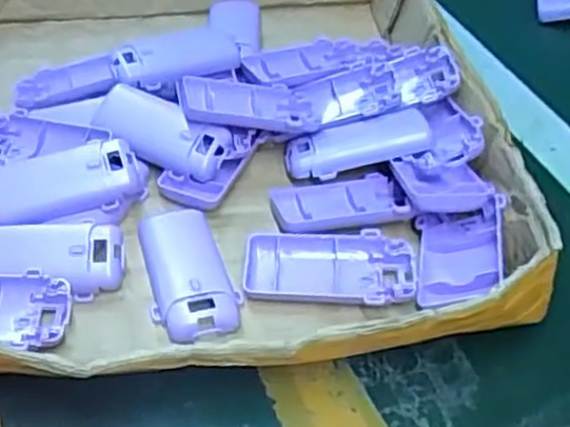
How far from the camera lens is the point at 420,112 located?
0.49 meters

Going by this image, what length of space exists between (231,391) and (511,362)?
0.15 m

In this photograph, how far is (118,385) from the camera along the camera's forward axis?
38.3 centimetres

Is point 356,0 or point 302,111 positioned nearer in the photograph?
point 302,111

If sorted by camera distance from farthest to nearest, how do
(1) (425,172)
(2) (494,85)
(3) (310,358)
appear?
(2) (494,85) → (1) (425,172) → (3) (310,358)

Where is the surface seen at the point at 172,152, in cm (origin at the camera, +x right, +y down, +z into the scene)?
(-7.5, -4.0, 45.8)

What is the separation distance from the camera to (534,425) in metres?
0.39

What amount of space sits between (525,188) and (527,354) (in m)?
0.09

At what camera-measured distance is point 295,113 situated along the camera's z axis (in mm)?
505

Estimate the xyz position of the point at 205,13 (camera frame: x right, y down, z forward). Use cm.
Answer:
(-7.2, -17.9, 61.7)

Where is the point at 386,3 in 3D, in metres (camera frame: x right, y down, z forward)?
(0.083, -0.177, 0.601)

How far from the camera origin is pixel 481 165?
1.531ft

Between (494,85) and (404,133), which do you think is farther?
(494,85)

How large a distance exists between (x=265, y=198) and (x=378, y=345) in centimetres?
14.4

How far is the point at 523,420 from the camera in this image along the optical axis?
0.39 metres

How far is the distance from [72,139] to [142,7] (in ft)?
0.63

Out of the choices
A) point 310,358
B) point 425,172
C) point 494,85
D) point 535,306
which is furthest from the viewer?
point 494,85

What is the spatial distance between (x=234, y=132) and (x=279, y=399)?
181mm

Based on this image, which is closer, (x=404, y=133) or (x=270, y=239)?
(x=270, y=239)

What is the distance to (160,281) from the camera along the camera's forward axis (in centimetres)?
40.5

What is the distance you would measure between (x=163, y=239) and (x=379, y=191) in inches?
5.89

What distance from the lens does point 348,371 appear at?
39.7cm

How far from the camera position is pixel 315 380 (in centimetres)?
39.2
